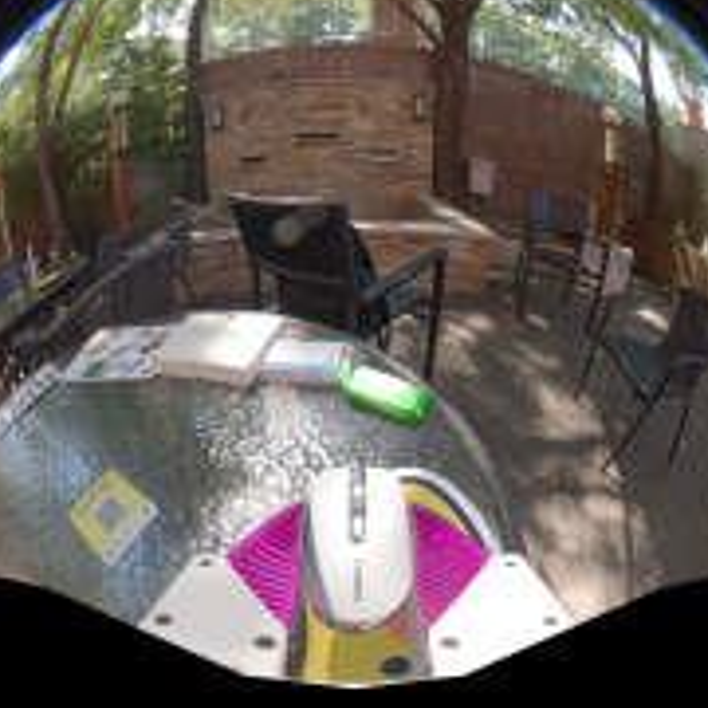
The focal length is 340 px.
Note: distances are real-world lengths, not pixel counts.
- line length point (324, 430) to point (116, 367): 346 millimeters.
- point (163, 123) depth beyond point (324, 430): 2090 millimeters.
- depth to point (222, 619): 63 millimeters.
